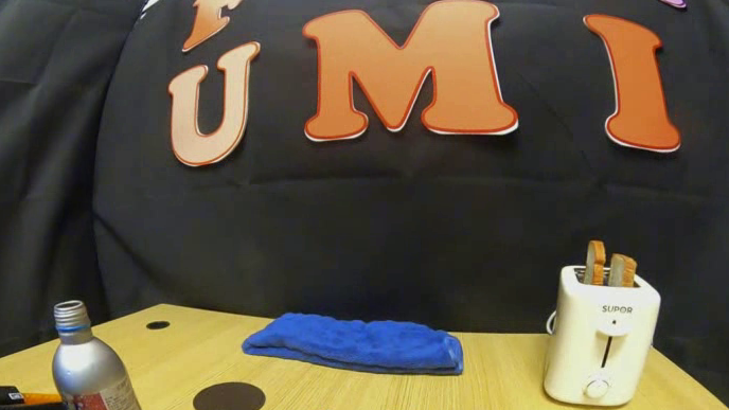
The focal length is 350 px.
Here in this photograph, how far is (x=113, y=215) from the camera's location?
0.828 meters

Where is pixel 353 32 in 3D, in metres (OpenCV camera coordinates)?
(-0.018, -0.394, 0.592)

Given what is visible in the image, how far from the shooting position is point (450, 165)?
541mm

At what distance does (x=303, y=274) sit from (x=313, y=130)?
0.319 meters

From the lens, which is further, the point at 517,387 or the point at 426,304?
the point at 426,304

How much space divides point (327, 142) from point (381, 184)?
0.451 feet

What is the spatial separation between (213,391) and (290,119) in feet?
1.822

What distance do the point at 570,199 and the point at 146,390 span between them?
0.707m

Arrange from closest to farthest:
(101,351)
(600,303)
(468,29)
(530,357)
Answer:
(101,351) → (600,303) → (530,357) → (468,29)

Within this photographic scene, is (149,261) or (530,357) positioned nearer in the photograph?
(530,357)

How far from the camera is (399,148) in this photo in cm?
57.1

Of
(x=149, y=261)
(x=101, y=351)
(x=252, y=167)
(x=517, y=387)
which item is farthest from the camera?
(x=149, y=261)

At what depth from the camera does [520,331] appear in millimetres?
523

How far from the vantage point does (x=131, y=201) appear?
82.0 cm

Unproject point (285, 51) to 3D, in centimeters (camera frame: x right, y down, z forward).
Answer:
(-16.2, -38.5, 65.1)

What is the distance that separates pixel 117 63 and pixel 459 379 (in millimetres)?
1409

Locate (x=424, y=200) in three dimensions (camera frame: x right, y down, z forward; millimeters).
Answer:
(100, -10, 562)

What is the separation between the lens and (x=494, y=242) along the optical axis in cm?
52.3

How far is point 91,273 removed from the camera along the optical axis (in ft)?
2.516

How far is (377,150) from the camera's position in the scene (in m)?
0.586

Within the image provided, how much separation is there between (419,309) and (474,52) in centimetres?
52.6

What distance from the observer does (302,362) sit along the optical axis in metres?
0.462

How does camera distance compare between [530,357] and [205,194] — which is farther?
[205,194]
